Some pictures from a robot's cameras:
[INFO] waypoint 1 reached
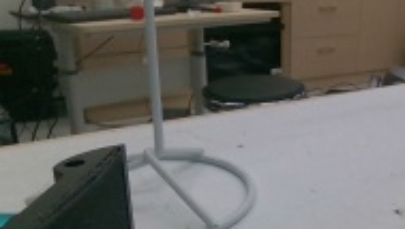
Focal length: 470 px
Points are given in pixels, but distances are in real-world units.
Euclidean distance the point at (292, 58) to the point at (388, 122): 266.1 centimetres.
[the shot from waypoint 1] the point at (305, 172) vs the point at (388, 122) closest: The point at (305, 172).
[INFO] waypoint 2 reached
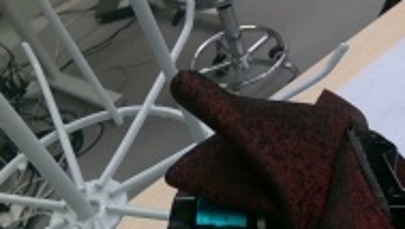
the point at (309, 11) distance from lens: 187.7 centimetres.
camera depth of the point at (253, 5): 204.0 centimetres.
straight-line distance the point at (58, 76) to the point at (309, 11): 101.0 centimetres.
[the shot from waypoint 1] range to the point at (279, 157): 36.3 centimetres.
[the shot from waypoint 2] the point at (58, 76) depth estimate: 189.7 centimetres.
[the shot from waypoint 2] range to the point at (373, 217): 7.6 centimetres.
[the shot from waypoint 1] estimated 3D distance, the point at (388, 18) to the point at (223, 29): 125.4 centimetres.
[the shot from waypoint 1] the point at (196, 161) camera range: 36.2 centimetres.
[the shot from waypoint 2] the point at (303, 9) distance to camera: 190.0 centimetres.
